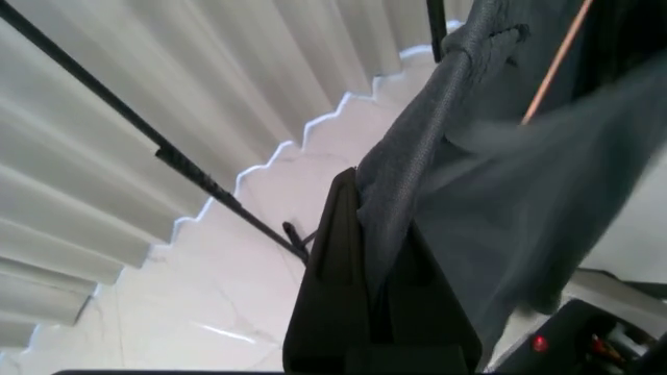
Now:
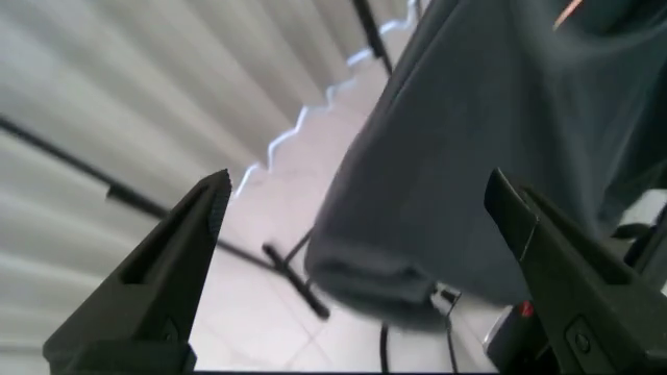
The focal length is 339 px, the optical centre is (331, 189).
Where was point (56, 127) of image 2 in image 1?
[112, 73]
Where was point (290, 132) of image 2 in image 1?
[329, 115]
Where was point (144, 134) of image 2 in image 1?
[190, 94]
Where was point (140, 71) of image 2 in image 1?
[198, 31]
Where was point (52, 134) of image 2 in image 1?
[107, 79]
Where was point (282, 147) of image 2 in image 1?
[319, 128]
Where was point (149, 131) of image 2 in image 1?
[196, 91]
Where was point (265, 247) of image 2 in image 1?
[285, 225]
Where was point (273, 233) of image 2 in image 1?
[295, 213]
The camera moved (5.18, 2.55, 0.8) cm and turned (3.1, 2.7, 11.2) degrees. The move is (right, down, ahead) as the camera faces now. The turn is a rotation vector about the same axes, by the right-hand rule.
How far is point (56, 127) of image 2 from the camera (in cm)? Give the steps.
Match in image 1: (112, 73)
Lens distortion: small
Corrected for the turn = (112, 73) rotated by (-3.1, -2.7, -11.2) degrees = (75, 136)
Disparity in x = 75 - 56 = 19 px
Pixels from centre = 75 - 331 = -256 px
Depth = (focal length × move right - pixels from centre × move ahead) / disparity = (339 × 5.18 - (-256) × 0.8) / 19 = (1756.02 - (-204.8)) / 19 = 1960.82 / 19 = 103.2 cm
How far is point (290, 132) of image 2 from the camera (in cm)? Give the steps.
Match in image 1: (329, 115)
Lens distortion: small
Corrected for the turn = (329, 115) rotated by (-3.1, -2.7, -11.2) degrees = (301, 137)
Disparity in x = 301 - 290 = 11 px
Pixels from centre = 301 - 331 = -30 px
Depth = (focal length × move right - pixels from centre × move ahead) / disparity = (339 × 5.18 - (-30) × 0.8) / 11 = (1756.02 - (-24)) / 11 = 1780.02 / 11 = 161.8 cm
